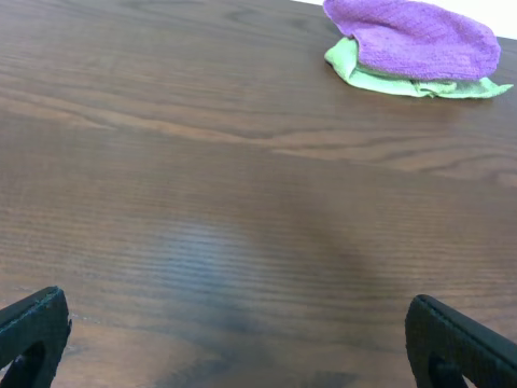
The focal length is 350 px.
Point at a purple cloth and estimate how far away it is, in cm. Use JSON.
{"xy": [425, 43], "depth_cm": 40.8}
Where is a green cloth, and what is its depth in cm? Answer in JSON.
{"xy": [365, 79], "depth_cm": 40.1}
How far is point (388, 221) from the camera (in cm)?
28.1
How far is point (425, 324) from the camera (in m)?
0.087
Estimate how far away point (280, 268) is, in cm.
24.1
